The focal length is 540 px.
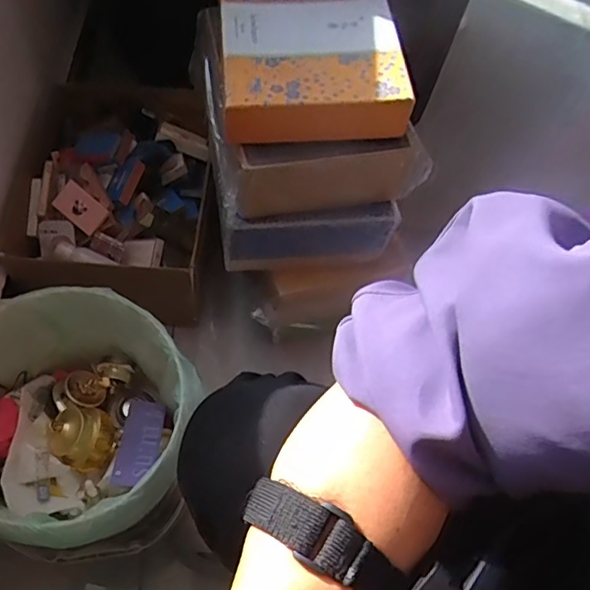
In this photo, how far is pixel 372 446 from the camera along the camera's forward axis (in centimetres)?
22.5

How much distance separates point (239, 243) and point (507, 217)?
0.45m

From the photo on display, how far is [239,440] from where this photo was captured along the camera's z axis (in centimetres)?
27.6

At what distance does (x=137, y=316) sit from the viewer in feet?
1.76

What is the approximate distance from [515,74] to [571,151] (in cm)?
15.9

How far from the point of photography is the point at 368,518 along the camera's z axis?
0.22 m

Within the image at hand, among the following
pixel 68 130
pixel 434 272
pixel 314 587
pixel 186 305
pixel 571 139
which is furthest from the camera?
pixel 571 139

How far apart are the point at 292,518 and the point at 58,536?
29.1 cm

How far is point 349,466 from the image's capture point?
221 millimetres

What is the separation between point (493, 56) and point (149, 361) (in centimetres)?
81.1

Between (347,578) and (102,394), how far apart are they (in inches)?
18.24

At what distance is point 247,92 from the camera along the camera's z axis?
57.0 cm

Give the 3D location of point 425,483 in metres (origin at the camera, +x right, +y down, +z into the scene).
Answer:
(0.054, 0.079, 0.226)

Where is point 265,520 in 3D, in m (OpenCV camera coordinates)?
(-0.012, 0.096, 0.219)

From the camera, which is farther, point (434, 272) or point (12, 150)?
point (12, 150)

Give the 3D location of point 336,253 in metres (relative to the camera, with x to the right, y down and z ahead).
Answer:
(0.046, -0.045, 0.686)

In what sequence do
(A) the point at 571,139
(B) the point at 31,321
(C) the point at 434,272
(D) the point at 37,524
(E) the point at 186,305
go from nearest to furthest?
1. (C) the point at 434,272
2. (D) the point at 37,524
3. (B) the point at 31,321
4. (E) the point at 186,305
5. (A) the point at 571,139

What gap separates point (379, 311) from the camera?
0.852 ft

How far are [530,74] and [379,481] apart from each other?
0.98m

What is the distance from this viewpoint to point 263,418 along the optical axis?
0.28m

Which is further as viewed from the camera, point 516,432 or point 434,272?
point 434,272

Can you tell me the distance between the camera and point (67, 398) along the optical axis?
572 millimetres

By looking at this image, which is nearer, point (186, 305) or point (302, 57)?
point (302, 57)
